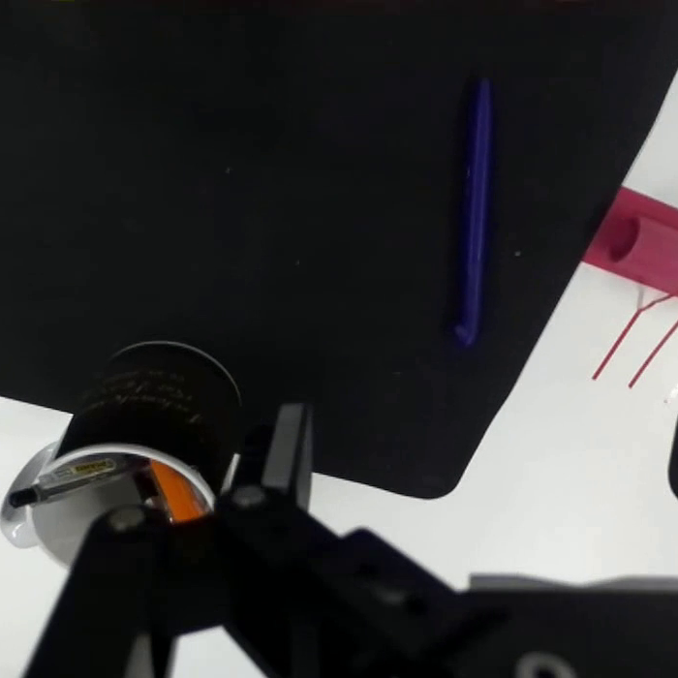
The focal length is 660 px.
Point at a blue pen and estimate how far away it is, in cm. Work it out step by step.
Pixel: (478, 117)
Endpoints: (466, 346), (484, 79)
Span in the image = √((484 − 466)² + (346 − 79)²) = 268 px
True span ≈ 14.2 cm
Distance = focal length × true span ÷ span in the image = 660 × 14.2 ÷ 268 = 35.0 cm
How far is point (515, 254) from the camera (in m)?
0.36
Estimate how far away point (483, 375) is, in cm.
39.5
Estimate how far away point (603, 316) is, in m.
0.38
